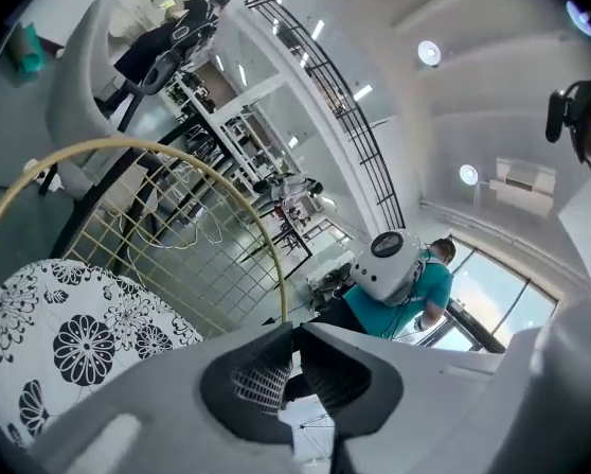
Roughly how far is the surface at (332,103) from the surface at (409,204) in the actual scene (cm)?
About 390 cm apart.
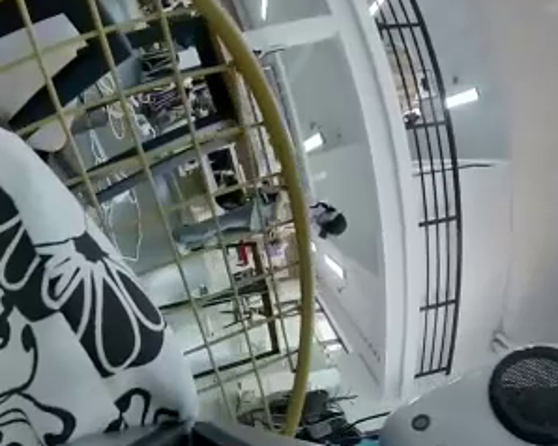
Roughly how far is the surface at (367,113) from the surface at (429,165) in the actual scene (cm)?
About 116 cm apart.
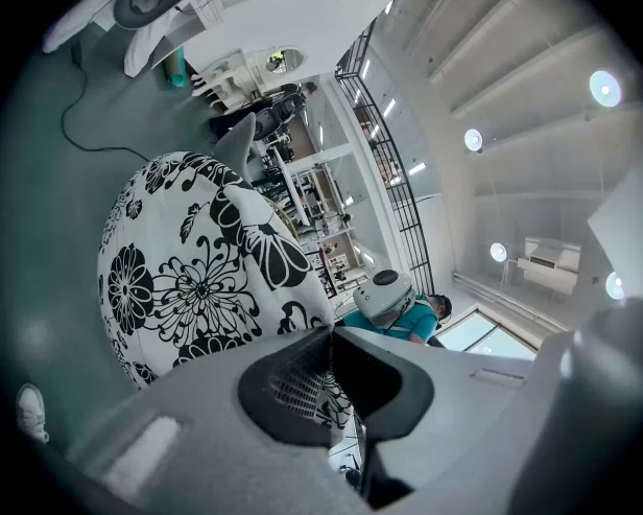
Roughly how far is the surface at (396,274) from the surface at (323,156) in the actual scene (cm)?
About 358 cm apart.
